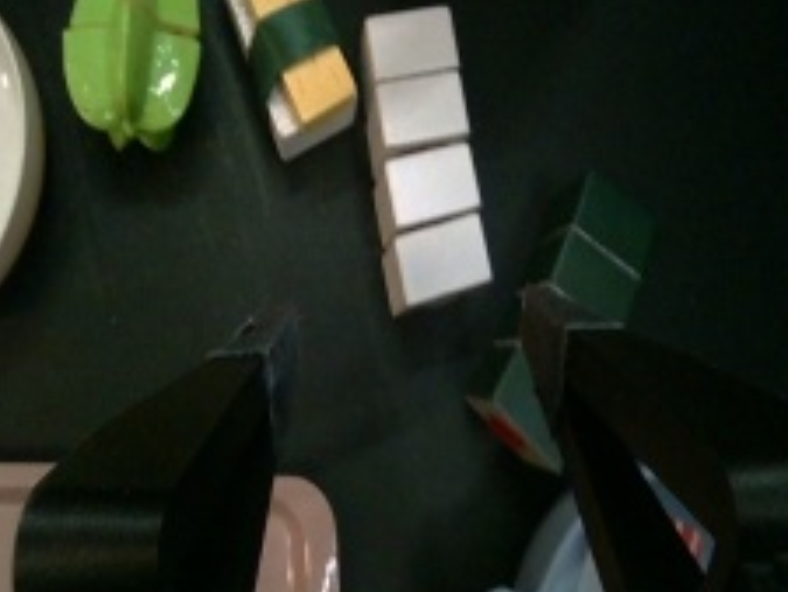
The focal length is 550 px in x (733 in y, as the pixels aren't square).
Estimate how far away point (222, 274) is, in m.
0.23
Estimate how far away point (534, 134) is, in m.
0.26
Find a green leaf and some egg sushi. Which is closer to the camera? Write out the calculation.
Green leaf: at (131, 29), depth ≈ 19.9 cm
Egg sushi: at (278, 22), depth ≈ 22.0 cm
Depths: 19.9 < 22.0
Closer to the camera: green leaf
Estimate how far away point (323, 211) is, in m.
0.24
